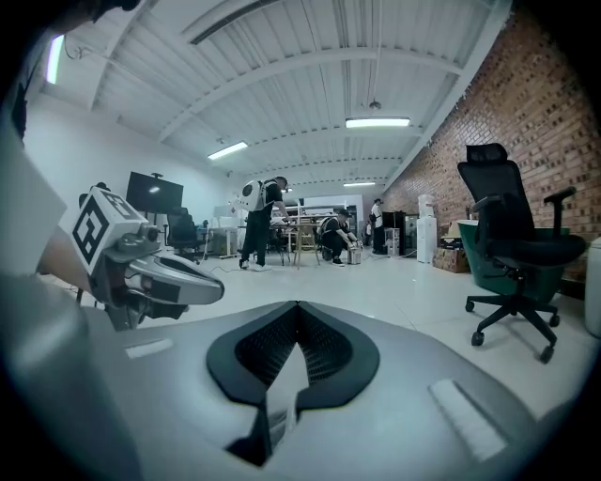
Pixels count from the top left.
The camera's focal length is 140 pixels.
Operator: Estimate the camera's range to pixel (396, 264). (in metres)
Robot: About 2.224 metres
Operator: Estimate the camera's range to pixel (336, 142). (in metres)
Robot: About 3.130 metres
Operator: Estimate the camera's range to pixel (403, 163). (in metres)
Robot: About 3.238 metres
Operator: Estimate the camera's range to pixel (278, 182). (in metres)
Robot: About 2.096 metres
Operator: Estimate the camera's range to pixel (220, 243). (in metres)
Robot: About 3.727 metres
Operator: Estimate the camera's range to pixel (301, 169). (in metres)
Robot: About 4.420 metres
